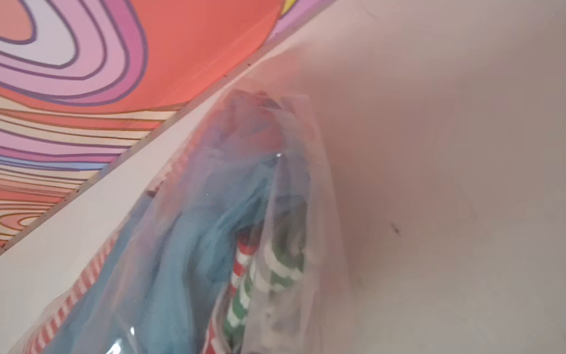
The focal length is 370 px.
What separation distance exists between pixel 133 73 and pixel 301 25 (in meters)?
0.17

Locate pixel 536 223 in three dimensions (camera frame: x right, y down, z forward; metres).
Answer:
(0.115, 0.020, 0.187)

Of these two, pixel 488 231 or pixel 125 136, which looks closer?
pixel 488 231

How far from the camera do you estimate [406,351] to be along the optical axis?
194 millimetres

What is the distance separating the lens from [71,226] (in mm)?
414

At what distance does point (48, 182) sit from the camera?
446 millimetres

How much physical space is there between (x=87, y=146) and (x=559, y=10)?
0.43 metres

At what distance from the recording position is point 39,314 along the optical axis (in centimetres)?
37.7

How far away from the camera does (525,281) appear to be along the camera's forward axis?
0.595 feet

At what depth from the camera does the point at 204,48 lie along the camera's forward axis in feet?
1.16

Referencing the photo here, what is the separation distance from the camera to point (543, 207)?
0.19 meters

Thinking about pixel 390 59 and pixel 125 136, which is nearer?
pixel 390 59

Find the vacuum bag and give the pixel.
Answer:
(187,266)

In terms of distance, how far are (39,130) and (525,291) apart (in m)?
0.44

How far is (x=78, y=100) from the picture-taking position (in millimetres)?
368

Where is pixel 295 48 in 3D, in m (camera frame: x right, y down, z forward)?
(0.009, -0.106, 0.331)

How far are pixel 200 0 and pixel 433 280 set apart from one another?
27.1cm

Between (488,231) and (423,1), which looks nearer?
(488,231)
